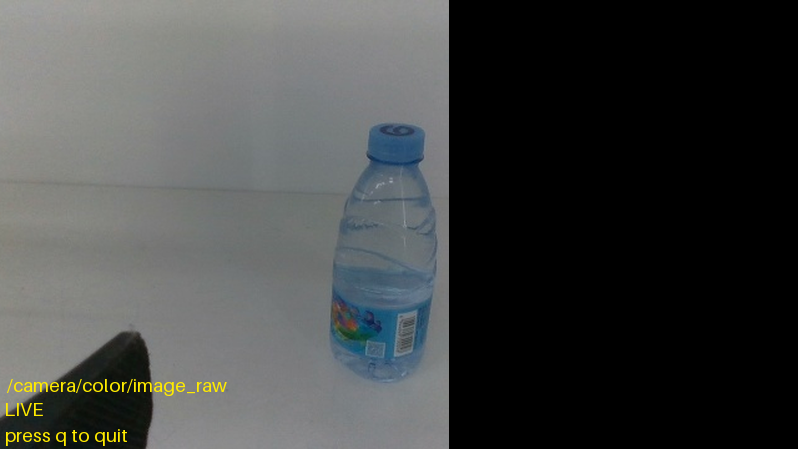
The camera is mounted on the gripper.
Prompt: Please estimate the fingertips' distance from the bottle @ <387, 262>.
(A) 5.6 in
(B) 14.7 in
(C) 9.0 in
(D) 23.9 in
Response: C

